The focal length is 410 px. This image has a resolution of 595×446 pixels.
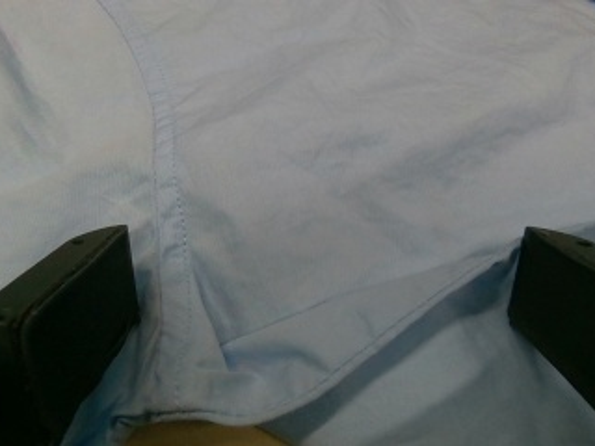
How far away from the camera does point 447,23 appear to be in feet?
0.466

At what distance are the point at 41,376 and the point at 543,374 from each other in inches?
3.61

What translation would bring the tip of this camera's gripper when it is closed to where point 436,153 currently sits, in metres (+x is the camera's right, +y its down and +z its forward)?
(0.033, -0.027, 0.002)

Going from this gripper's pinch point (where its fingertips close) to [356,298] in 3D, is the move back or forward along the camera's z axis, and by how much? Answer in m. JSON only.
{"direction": "back", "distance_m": 0.025}

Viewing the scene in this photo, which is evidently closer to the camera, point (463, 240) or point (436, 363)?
point (436, 363)

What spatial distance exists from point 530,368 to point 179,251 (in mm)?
79

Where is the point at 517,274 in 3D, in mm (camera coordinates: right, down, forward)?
(46, 11, 85)

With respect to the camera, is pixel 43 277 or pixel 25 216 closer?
pixel 43 277

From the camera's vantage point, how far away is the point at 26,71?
0.432ft

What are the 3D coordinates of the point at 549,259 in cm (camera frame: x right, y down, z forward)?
(4.8, 0.7, 7.7)

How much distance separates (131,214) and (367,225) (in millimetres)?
60

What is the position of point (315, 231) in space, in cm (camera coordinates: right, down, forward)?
(0.4, 0.2, 10.2)

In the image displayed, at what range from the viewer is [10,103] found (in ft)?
0.411

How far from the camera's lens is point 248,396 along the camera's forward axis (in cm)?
7.9

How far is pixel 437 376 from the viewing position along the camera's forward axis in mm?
82

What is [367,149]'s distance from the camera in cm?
11.5

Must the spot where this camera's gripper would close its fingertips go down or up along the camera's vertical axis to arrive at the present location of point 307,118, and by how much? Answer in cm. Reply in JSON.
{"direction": "up", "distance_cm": 3.8}

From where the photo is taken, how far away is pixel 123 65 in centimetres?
13.3

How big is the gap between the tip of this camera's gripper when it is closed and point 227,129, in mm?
44

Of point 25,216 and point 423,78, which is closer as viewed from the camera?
point 25,216

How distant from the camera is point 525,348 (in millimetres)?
85

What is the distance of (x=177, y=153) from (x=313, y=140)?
38mm

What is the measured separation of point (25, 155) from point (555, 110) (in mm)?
160

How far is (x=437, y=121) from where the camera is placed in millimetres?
121

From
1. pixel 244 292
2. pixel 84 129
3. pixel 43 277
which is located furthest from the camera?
pixel 84 129

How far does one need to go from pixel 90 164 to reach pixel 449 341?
103 mm

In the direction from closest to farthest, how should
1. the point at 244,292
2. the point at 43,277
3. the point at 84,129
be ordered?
the point at 43,277 < the point at 244,292 < the point at 84,129
